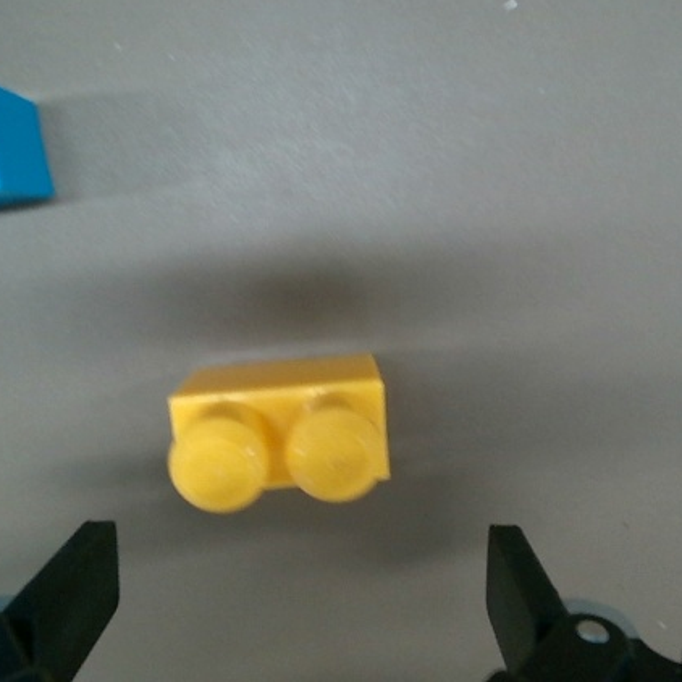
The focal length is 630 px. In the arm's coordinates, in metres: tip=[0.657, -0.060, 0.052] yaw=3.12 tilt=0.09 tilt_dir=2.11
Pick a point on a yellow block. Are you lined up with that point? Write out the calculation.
Yellow block: pixel (269, 424)
Going straight down, the gripper lands at: (307, 450)
Gap right in the picture ≈ -0.009 m
Gap up in the picture ≈ 0.023 m
Picture right, in the arm's axes = (cos(yaw), sin(yaw)) = (cos(3.12), sin(3.12)) = (-1.000, 0.022)
Picture up, in the arm's axes = (-sin(yaw), cos(yaw)) = (-0.022, -1.000)
Move = gap right × picture right + gap up × picture up = -0.009 × (-1.000, 0.022) + 0.023 × (-0.022, -1.000) = (0.008, -0.023) m
Target = tip + move = (0.657, -0.060) + (0.008, -0.023) = (0.665, -0.083) m
Length of the move = √(0.008² + (-0.023)²) = 0.024 m
Lined up (within 0.02 m)? 0.024 ≥ 0.02, so no
